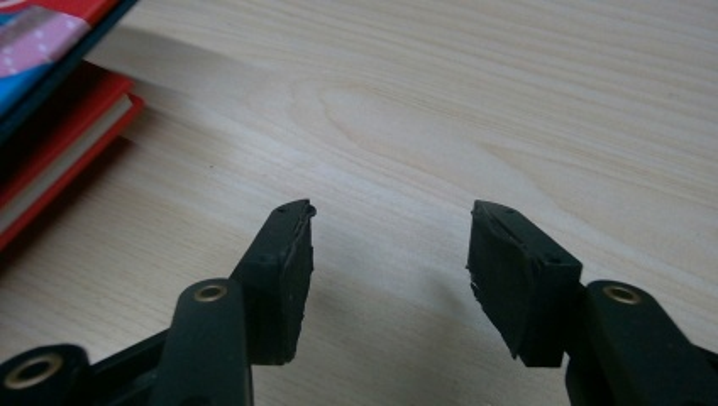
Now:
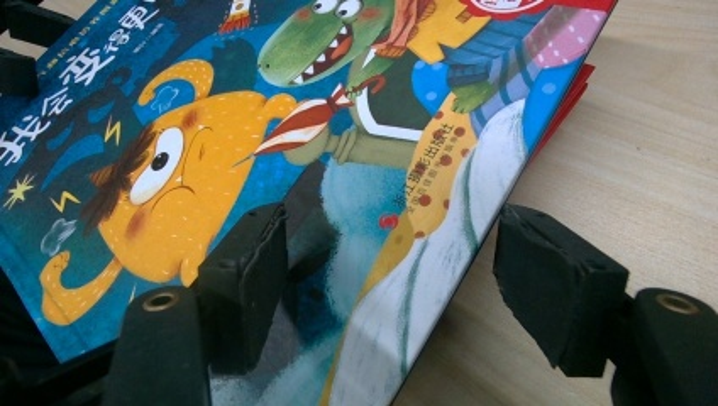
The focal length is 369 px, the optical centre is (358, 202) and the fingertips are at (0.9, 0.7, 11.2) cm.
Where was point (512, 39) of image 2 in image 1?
out of view
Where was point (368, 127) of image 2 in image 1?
out of view
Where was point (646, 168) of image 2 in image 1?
[213, 186]
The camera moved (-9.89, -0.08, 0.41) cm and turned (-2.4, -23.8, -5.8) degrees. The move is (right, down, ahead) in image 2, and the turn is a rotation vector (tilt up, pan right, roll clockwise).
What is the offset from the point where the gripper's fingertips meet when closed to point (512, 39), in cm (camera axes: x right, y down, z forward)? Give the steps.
Same point in image 1: out of view, so can't triangulate
Depth ~ 10.1 cm
Right of the camera = (x - centre x) * depth / focal length = (512 - 358) * 10.1 / 369 = 4.2 cm
Down from the camera = (y - centre y) * depth / focal length = (39 - 202) * 10.1 / 369 = -4.5 cm
Offset = (right, down, depth) - fingertips = (4.2, -4.5, 10.1) - (0.9, 0.7, 11.2) = (3.3, -5.2, -1.1) cm
Would closing now pinch that exact spot? no
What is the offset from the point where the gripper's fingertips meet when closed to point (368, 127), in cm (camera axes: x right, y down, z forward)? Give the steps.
Same point in image 1: out of view, so can't triangulate
Depth ~ 10.5 cm
Right of the camera = (x - centre x) * depth / focal length = (368 - 358) * 10.5 / 369 = 0.3 cm
Down from the camera = (y - centre y) * depth / focal length = (127 - 202) * 10.5 / 369 = -2.1 cm
Offset = (right, down, depth) - fingertips = (0.3, -2.1, 10.5) - (0.9, 0.7, 11.2) = (-0.6, -2.8, -0.7) cm
Would closing now pinch that exact spot? no
